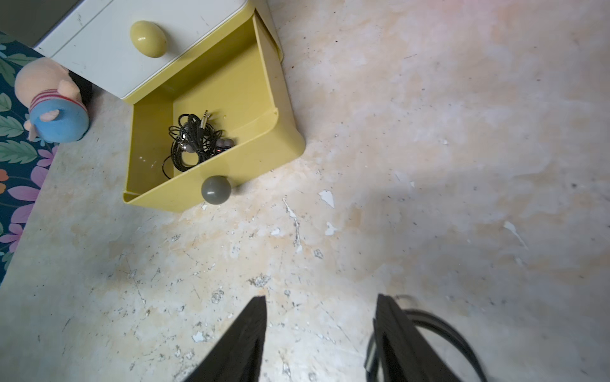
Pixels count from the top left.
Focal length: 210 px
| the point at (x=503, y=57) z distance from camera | 18.5 cm |
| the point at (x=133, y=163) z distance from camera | 25.0 cm |
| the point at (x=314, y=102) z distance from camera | 24.7 cm |
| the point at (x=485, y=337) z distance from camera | 14.0 cm |
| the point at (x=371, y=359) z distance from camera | 15.5 cm |
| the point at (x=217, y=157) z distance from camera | 19.8 cm |
